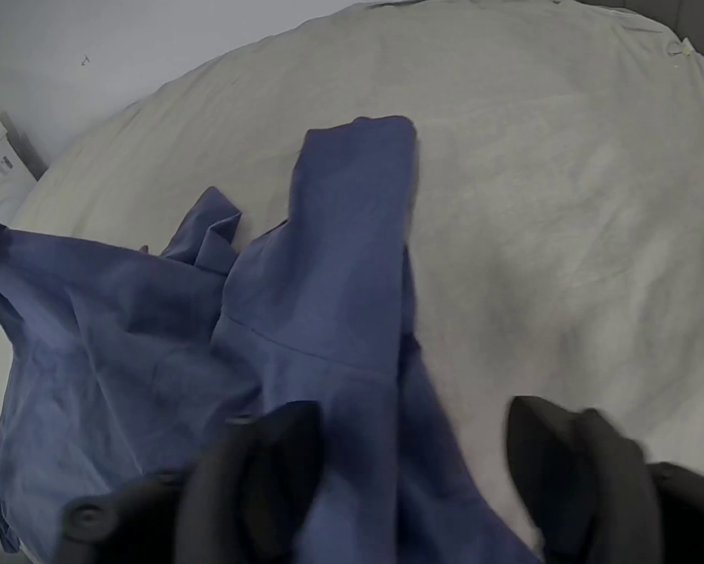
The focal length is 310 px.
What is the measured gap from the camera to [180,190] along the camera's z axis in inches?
10.75

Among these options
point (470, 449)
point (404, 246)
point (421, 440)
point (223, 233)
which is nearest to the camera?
point (470, 449)

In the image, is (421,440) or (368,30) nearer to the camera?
(421,440)

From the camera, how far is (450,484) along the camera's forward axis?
0.403 feet

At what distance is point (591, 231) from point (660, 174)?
0.300 feet

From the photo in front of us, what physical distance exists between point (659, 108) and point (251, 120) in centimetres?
41.8

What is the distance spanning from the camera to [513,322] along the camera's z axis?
132 millimetres

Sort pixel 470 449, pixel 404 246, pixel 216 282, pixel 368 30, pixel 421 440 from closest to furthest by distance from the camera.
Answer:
pixel 470 449
pixel 421 440
pixel 404 246
pixel 216 282
pixel 368 30

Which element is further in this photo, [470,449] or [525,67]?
[525,67]

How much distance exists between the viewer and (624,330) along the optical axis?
10.9 centimetres

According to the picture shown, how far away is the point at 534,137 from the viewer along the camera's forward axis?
0.591 ft

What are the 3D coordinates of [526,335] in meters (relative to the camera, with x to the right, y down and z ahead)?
(0.079, 0.026, 0.127)

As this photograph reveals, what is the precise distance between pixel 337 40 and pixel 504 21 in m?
0.271

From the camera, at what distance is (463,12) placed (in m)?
0.387

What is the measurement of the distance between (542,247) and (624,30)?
18.99 inches

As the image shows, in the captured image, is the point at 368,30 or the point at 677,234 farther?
the point at 368,30

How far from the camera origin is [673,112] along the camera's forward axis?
14.6 cm

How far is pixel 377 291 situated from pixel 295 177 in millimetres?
117

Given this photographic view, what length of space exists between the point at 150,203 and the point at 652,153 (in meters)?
0.454

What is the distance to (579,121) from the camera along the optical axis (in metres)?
0.175

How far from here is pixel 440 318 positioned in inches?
5.67

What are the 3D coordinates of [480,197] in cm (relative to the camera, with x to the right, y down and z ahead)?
(7.5, -5.1, 17.0)

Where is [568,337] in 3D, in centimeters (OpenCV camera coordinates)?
(9.9, 2.7, 11.9)
